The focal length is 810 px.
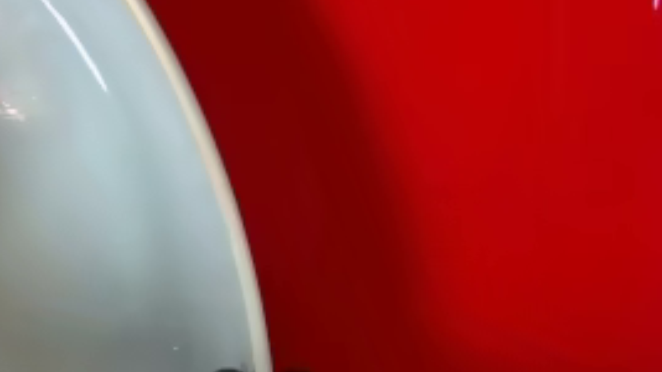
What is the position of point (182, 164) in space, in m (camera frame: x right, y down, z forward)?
(-0.018, -0.003, 0.096)

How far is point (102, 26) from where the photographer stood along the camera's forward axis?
0.094 metres

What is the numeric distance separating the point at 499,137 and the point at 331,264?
0.084ft

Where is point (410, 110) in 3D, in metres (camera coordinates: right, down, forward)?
(0.009, -0.009, 0.097)

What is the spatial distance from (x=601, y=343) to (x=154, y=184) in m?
0.057

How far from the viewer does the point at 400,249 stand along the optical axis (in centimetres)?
10.1

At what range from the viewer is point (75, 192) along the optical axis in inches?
3.98

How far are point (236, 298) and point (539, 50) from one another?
0.045m

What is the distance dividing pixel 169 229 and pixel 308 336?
2.2cm

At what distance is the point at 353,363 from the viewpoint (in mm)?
104

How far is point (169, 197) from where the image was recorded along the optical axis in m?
0.098

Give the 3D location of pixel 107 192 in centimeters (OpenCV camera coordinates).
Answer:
(-2.8, 0.1, 10.0)

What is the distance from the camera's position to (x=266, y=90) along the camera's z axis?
0.098 m

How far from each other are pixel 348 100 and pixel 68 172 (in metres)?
0.037

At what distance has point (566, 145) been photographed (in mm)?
96

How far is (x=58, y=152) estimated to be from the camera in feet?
0.329

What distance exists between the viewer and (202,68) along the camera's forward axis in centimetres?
9.9
